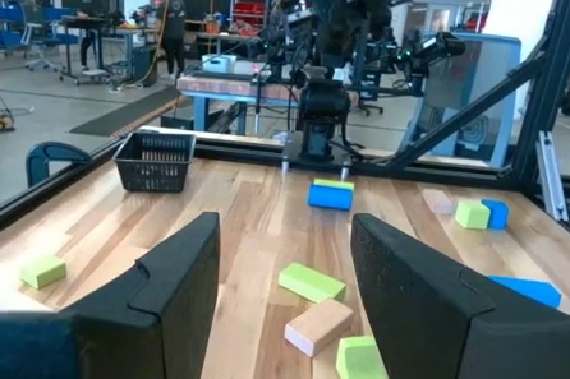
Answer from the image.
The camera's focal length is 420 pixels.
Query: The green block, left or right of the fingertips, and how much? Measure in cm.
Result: Right 4.4 centimeters.
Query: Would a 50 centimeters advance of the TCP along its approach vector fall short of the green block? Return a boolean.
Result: False
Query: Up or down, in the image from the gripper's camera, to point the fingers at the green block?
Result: Down.
